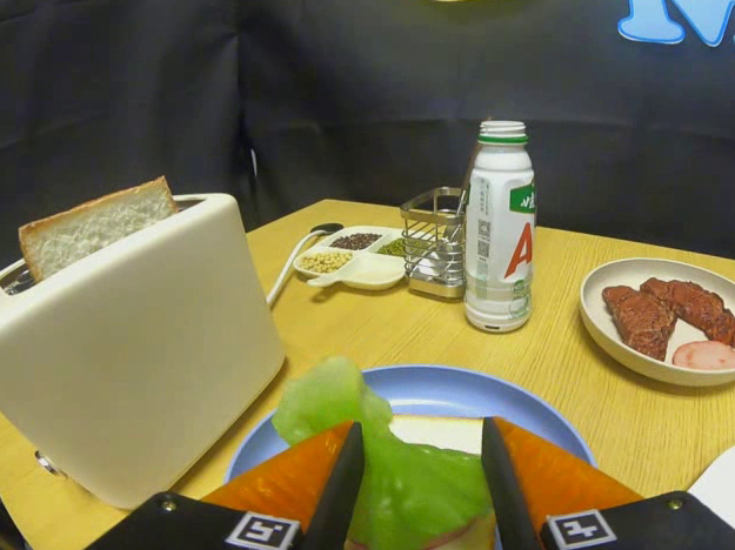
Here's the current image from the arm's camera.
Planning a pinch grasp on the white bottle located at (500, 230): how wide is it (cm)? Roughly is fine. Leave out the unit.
6
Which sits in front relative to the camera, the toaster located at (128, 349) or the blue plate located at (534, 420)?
toaster
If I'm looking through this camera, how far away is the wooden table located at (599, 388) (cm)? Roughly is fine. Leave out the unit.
28
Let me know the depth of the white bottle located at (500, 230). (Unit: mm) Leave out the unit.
313
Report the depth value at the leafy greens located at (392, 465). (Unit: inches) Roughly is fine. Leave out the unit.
5
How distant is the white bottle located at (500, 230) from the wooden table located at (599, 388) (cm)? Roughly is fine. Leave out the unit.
17
